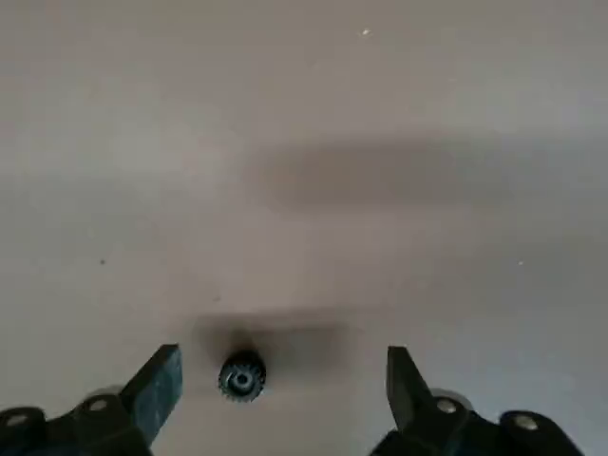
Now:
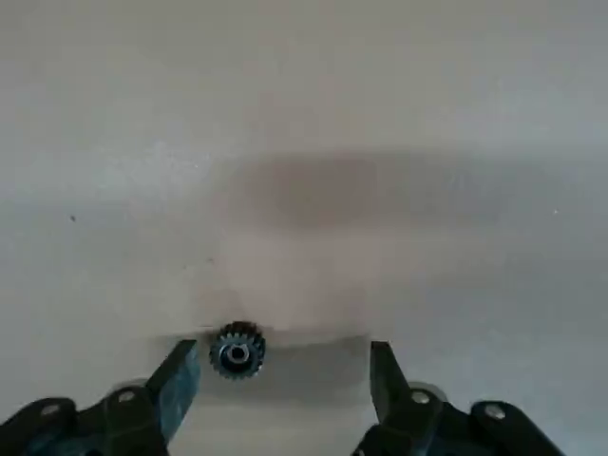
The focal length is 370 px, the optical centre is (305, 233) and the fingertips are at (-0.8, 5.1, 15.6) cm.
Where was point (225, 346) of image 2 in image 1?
[232, 373]
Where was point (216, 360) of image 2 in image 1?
[224, 385]
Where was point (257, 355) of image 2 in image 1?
[259, 381]
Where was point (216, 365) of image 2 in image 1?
[224, 389]
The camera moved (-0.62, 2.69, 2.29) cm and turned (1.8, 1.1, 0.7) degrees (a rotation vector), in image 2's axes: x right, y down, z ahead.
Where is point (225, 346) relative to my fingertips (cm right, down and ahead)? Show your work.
Match in image 1: (232, 373)
Lens distortion: small
With the camera's turn undone = (232, 373) rotated by (-1.8, -1.1, -0.7) degrees = (225, 388)
Disparity in y = 388 − 346 = 42 px
Pixels from centre = 388 − 233 = 155 px
Depth = (focal length × move down − pixels from centre × move ahead) ÷ disparity = (370 × 2.69 − 155 × 2.29) ÷ 42 = (995.3 − 354.95) ÷ 42 = 640.35 ÷ 42 = 15.2 cm
Right of the camera = (x − centre x) × depth ÷ focal length = (225 − 305) × 15.2 ÷ 370 = -3.3 cm
Down from the camera = (y − centre y) × depth ÷ focal length = (346 − 233) × 15.2 ÷ 370 = 4.6 cm
From the fingertips = (right, down, depth) − fingertips = (-3.3, 4.6, 15.2) − (-0.8, 5.1, 15.6) = (-2.5, -0.5, -0.4) cm
Between the fingers? maybe
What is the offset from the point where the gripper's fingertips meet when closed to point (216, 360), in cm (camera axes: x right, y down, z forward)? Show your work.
Match in image 1: (224, 385)
Lens distortion: small
With the camera's turn undone = (224, 385) rotated by (-1.8, -1.1, -0.7) degrees = (217, 401)
Disparity in y = 401 − 360 = 41 px
Pixels from centre = 401 − 233 = 168 px
Depth = (focal length × move down − pixels from centre × move ahead) ÷ disparity = (370 × 2.69 − 168 × 2.29) ÷ 41 = (995.3 − 384.72) ÷ 41 = 610.58 ÷ 41 = 14.9 cm
Right of the camera = (x − centre x) × depth ÷ focal length = (216 − 305) × 14.9 ÷ 370 = -3.6 cm
Down from the camera = (y − centre y) × depth ÷ focal length = (360 − 233) × 14.9 ÷ 370 = 5.1 cm
From the fingertips = (right, down, depth) − fingertips = (-3.6, 5.1, 14.9) − (-0.8, 5.1, 15.6) = (-2.8, 0.0, -0.7) cm
Between the fingers? maybe
